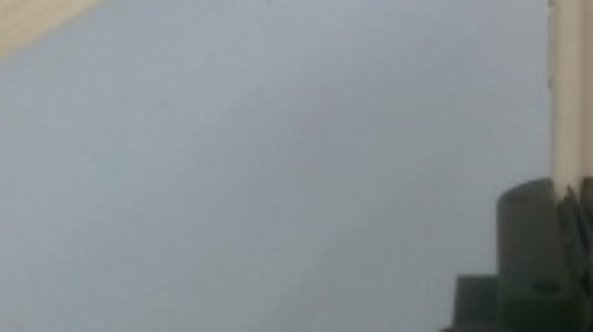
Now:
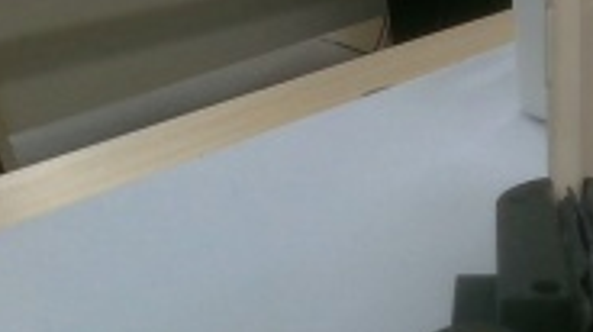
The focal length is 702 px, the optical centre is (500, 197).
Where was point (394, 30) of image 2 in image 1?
out of view
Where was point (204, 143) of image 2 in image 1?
out of view
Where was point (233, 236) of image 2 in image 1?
[293, 73]
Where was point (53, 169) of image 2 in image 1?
out of view
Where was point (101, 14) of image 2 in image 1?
out of view
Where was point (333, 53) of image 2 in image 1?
out of view
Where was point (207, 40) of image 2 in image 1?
out of view
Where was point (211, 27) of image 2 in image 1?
out of view
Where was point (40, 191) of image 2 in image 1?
out of view
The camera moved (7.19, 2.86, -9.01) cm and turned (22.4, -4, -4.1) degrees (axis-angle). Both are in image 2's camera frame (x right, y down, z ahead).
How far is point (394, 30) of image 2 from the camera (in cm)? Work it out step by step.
Same point in image 1: out of view, so can't triangulate
Depth by eye ~ 144.9 cm
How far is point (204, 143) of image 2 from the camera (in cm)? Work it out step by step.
Same point in image 1: out of view, so can't triangulate
Depth by eye ~ 44.1 cm
